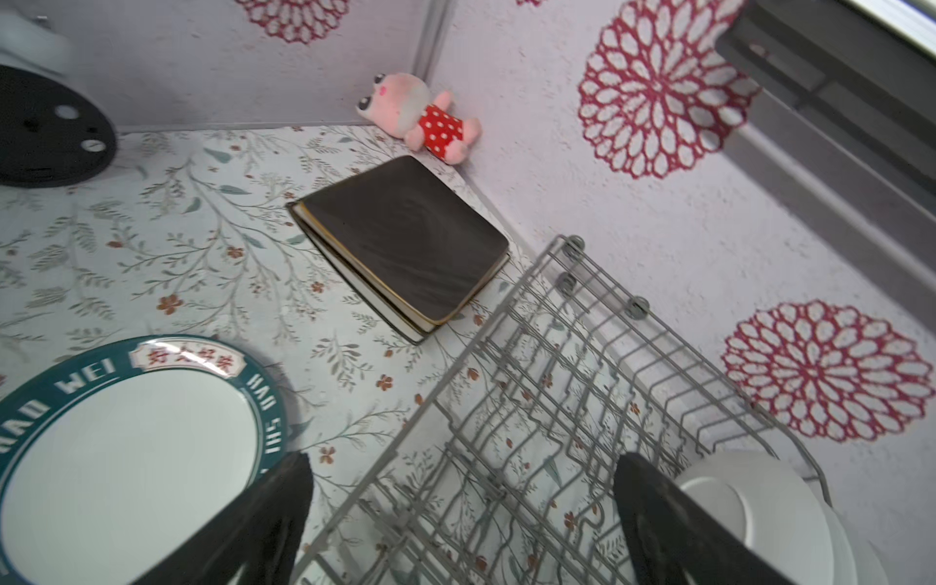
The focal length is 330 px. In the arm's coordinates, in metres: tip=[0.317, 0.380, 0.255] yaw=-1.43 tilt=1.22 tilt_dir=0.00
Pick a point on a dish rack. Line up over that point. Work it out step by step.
Dish rack: pixel (479, 502)
Spot straight below the gripper: (351, 551)
Gap right in the picture: about 0.110 m
Gap up in the picture: about 0.037 m
Picture right, in the arm's axes = (cos(yaw), sin(yaw)) = (cos(-1.43), sin(-1.43)) = (0.140, -0.990)
Picture up, in the arm's axes = (-sin(yaw), cos(yaw)) = (0.990, 0.140)
Move = gap right * picture right + gap up * picture up = 0.110 * (0.140, -0.990) + 0.037 * (0.990, 0.140) = (0.052, -0.104) m
Goal = tip + move = (0.317, 0.380) + (0.052, -0.104) = (0.369, 0.276) m
Length of the move = sqrt(0.052^2 + (-0.104)^2) = 0.116 m
Lined up before moving (within 0.02 m)? 0.116 >= 0.02, so no
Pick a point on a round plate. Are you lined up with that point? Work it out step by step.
Round plate: pixel (141, 431)
Spot straight below the gripper: (351, 551)
Gap right in the picture: about -0.166 m
Gap up in the picture: about 0.062 m
Picture right, in the arm's axes = (cos(yaw), sin(yaw)) = (cos(-1.43), sin(-1.43)) = (0.140, -0.990)
Picture up, in the arm's axes = (-sin(yaw), cos(yaw)) = (0.990, 0.140)
Move = gap right * picture right + gap up * picture up = -0.166 * (0.140, -0.990) + 0.062 * (0.990, 0.140) = (0.038, 0.173) m
Goal = tip + move = (0.317, 0.380) + (0.038, 0.173) = (0.355, 0.553) m
Length of the move = sqrt(0.038^2 + 0.173^2) = 0.177 m
Lined up (within 0.02 m)? 0.177 >= 0.02, so no
